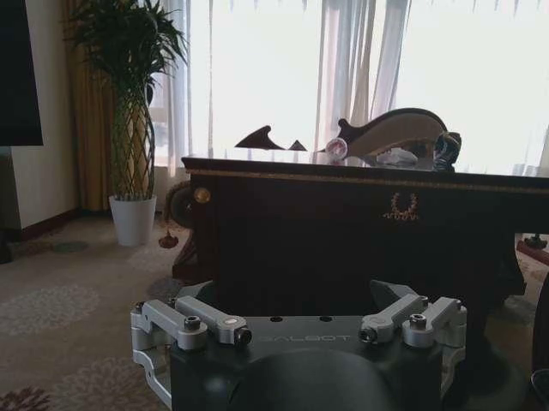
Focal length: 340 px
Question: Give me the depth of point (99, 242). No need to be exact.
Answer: 2.5 meters.

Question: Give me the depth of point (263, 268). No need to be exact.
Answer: 1.0 meters.

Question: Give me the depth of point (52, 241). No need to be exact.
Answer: 2.5 meters.

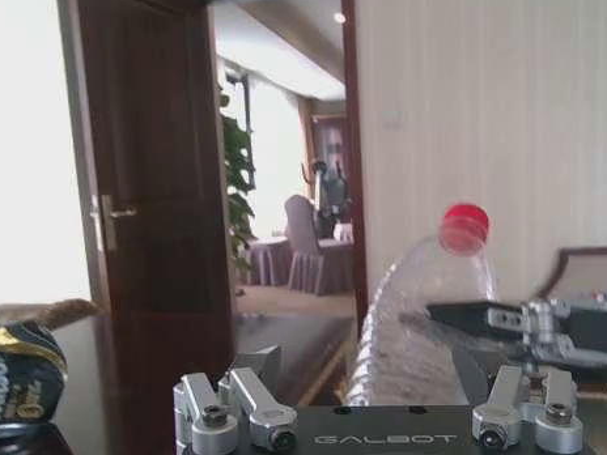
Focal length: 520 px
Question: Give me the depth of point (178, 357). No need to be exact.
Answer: 0.7 meters.

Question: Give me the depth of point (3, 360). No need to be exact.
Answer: 0.5 meters.

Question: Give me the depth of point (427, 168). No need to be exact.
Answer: 2.5 meters.

